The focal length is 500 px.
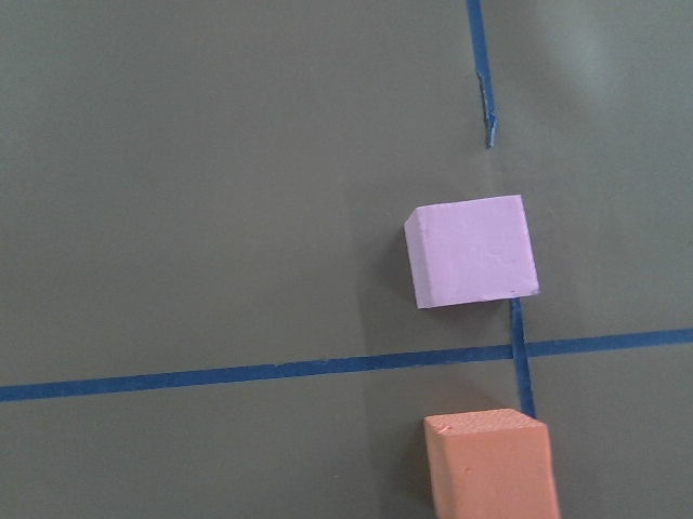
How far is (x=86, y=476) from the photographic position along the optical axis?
331 mm

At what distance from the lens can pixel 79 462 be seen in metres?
0.332

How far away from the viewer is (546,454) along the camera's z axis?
0.280 metres

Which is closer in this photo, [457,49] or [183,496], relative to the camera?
[183,496]

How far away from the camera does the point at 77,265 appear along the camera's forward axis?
0.347 metres

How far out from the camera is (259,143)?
36.0cm

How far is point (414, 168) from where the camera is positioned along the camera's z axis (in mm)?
361

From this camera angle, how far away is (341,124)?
14.31 inches

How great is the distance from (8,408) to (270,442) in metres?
0.177

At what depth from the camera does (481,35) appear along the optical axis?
37.4 centimetres

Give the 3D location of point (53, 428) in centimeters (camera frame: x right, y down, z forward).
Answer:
(-19.5, 11.1, 33.4)

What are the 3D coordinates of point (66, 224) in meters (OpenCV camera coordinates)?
(-0.195, -0.027, 0.350)

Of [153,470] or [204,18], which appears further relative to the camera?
[204,18]

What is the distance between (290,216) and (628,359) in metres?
0.255

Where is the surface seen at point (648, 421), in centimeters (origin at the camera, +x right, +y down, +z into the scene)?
(20.6, 10.9, 34.3)

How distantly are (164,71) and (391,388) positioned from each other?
0.913 feet

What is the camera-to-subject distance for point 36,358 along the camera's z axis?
0.339 m

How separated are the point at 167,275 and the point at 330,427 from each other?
153 millimetres

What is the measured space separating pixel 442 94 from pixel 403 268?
0.432ft

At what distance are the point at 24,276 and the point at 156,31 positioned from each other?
198 mm

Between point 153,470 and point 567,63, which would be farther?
point 567,63
